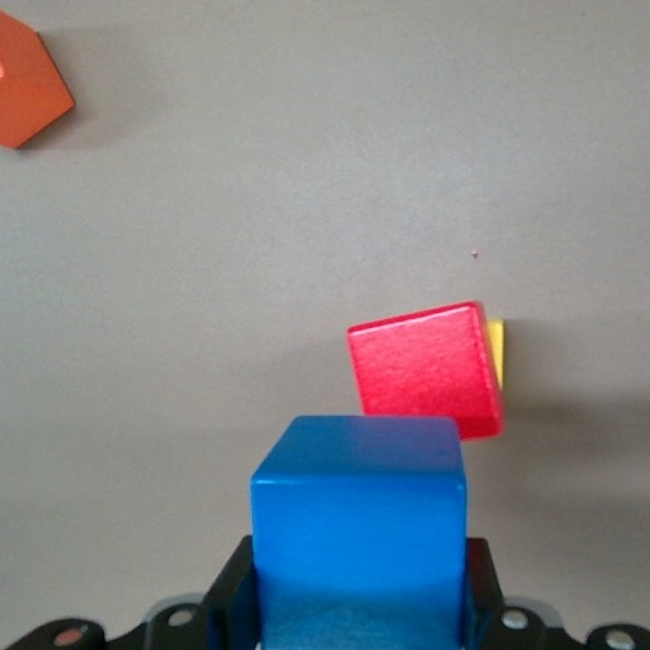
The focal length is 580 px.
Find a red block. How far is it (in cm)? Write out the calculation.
Location: (421, 364)
Endpoints: (360, 393), (493, 366)
Size in the image = sqrt((493 - 360)**2 + (393 - 366)**2) = 136 px
Physical size ~ 5.0 cm
Depth = focal length * physical size / size in the image = 580 * 5.0 / 136 = 21.3 cm
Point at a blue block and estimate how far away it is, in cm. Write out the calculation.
Location: (358, 498)
Endpoints: (254, 538), (464, 538)
Size in the image = 464 - 254 = 210 px
Physical size ~ 4.9 cm
Depth = focal length * physical size / size in the image = 580 * 4.9 / 210 = 13.5 cm
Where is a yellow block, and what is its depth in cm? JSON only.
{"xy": [500, 328], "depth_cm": 28.1}
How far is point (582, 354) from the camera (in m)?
0.294
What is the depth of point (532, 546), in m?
0.308
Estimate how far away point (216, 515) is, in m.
0.339
